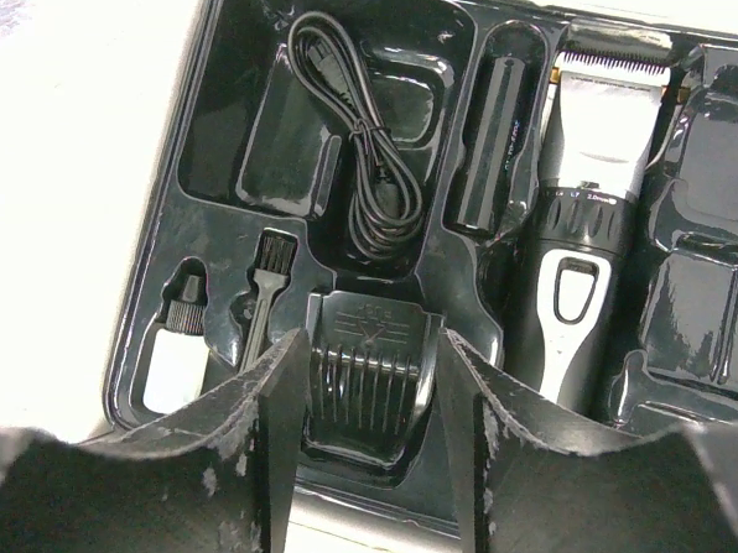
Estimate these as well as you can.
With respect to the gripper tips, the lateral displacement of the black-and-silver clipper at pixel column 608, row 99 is 9 centimeters to the right.
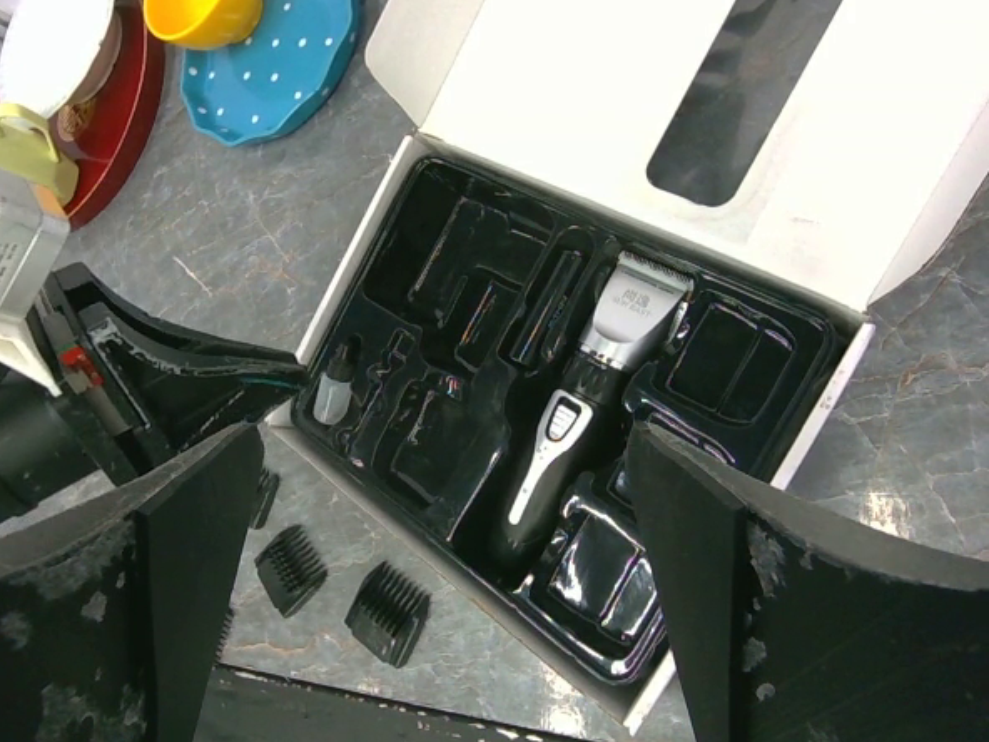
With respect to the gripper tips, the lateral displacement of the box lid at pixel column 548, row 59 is 6 centimeters to the right.
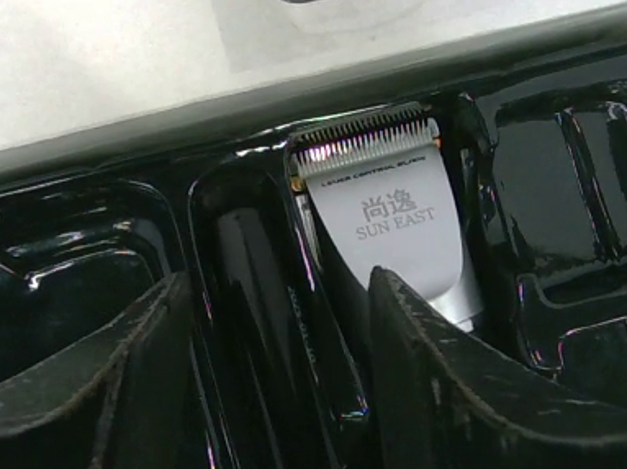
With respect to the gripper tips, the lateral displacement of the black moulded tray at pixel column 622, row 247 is 10 centimeters to the right.
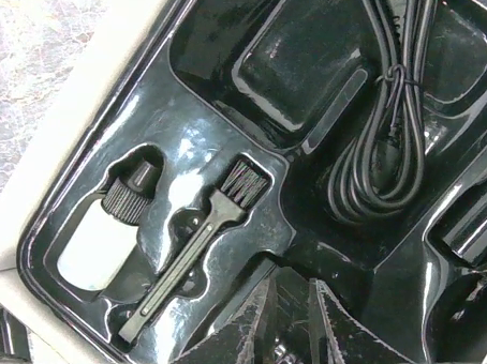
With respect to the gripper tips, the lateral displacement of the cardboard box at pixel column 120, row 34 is 5 centimeters to the left.
